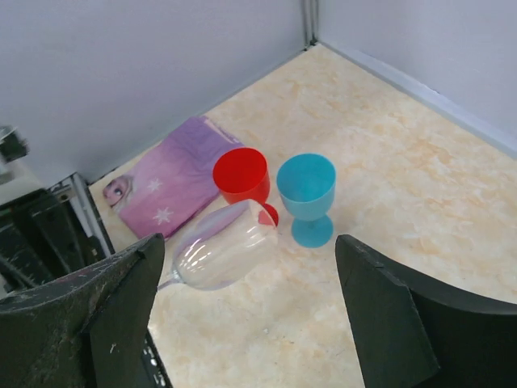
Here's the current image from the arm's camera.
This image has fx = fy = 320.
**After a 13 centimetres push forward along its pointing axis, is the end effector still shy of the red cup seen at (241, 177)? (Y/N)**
Y

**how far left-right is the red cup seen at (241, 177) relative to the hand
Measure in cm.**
2.4 centimetres left to line up with the red cup seen at (241, 177).

